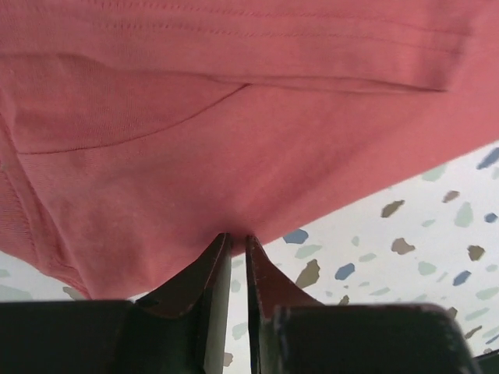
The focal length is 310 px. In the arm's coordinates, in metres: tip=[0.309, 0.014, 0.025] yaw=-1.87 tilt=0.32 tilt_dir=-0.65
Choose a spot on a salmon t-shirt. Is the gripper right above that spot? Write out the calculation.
Salmon t-shirt: pixel (167, 124)
Going straight down, the gripper lands at: (236, 225)
Error right in the picture ≈ -0.027 m
Error up in the picture ≈ 0.054 m
Picture right, in the arm's axes = (cos(yaw), sin(yaw)) = (cos(-1.87), sin(-1.87)) = (-0.295, -0.956)
Picture up, in the arm's axes = (-sin(yaw), cos(yaw)) = (0.956, -0.295)
Move = error right × picture right + error up × picture up = -0.027 × (-0.295, -0.956) + 0.054 × (0.956, -0.295) = (0.060, 0.010) m
Goal = tip + move = (0.309, 0.014) + (0.060, 0.010) = (0.369, 0.024) m
Distance to move = √(0.060² + 0.010²) = 0.061 m
Lined up (within 0.02 m)? 0.061 ≥ 0.02, so no
